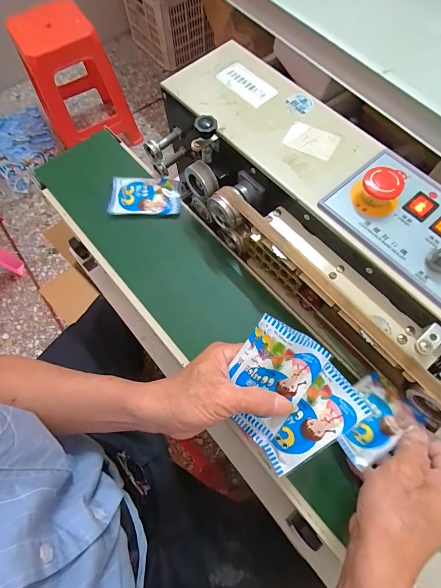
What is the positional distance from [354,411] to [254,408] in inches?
3.43

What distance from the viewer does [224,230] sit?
0.42 metres

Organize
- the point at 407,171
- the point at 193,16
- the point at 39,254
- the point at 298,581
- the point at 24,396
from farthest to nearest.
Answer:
1. the point at 193,16
2. the point at 39,254
3. the point at 298,581
4. the point at 407,171
5. the point at 24,396

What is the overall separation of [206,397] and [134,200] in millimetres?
330

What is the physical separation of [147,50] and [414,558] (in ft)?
7.87

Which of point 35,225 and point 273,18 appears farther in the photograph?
point 35,225

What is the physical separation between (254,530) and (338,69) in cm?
123.2

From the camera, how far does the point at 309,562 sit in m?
0.44

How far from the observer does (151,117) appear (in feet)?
5.89

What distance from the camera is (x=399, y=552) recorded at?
23.0 cm

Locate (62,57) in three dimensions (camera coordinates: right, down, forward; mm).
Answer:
(-616, -919, 1221)

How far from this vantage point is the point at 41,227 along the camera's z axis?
1455mm

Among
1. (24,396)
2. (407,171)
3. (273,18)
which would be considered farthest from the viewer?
(273,18)

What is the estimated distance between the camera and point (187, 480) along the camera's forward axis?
0.52 meters

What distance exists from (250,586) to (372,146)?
0.61 m

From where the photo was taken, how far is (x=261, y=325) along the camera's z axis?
0.29 meters

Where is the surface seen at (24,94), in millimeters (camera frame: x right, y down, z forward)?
(-1136, -1159, 1814)

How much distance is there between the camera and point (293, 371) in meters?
0.29

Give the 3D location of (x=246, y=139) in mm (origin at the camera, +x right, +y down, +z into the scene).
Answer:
(32, -190, 388)

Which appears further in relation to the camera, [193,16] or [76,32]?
[193,16]

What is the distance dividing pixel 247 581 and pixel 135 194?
596 mm

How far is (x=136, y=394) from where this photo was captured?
293mm

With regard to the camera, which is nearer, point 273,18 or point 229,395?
point 229,395
